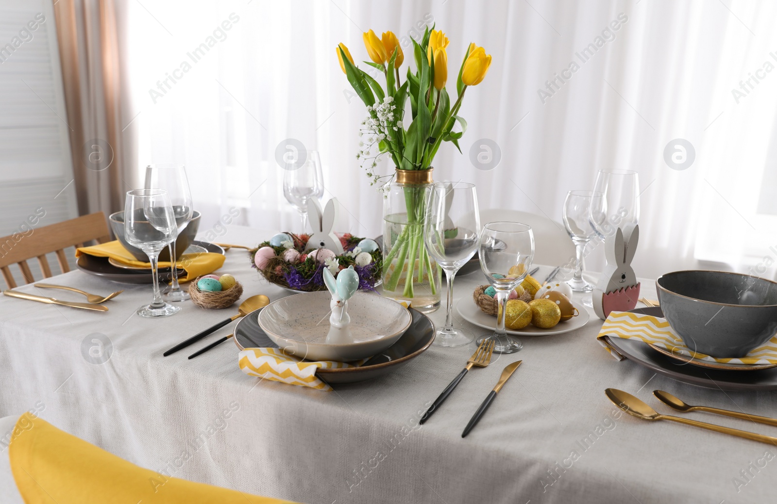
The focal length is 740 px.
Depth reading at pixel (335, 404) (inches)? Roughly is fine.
about 35 inches
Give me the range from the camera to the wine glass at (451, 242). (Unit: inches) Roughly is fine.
about 40 inches
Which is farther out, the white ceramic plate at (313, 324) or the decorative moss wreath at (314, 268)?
the decorative moss wreath
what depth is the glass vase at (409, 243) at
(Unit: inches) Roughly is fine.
about 47 inches
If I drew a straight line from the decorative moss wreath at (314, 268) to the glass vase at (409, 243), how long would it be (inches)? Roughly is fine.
about 6 inches
